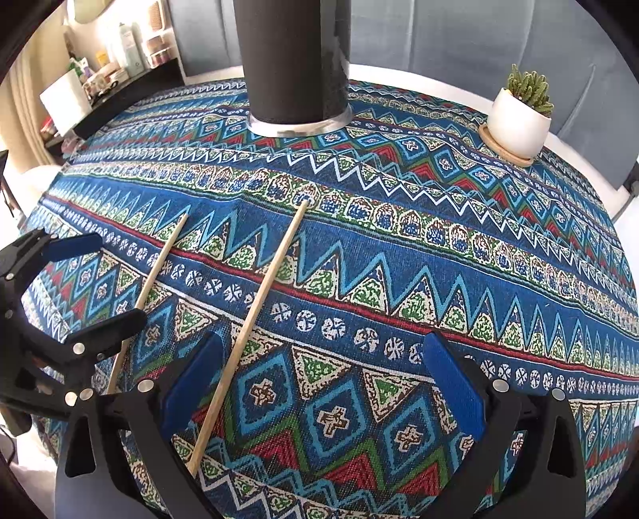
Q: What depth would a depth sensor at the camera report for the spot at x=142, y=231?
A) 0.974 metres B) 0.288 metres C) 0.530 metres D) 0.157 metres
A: D)
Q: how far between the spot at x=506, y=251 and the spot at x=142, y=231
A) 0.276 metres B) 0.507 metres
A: A)
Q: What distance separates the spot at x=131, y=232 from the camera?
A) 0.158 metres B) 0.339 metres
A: A)
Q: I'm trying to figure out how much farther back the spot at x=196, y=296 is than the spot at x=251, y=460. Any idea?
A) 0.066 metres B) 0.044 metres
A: B)
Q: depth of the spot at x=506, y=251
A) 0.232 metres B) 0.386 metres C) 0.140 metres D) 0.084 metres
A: C)
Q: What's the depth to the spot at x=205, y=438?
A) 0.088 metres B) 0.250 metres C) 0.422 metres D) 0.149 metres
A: A)
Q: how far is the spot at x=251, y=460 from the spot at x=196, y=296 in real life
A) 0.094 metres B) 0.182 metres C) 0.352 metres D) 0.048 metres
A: A)
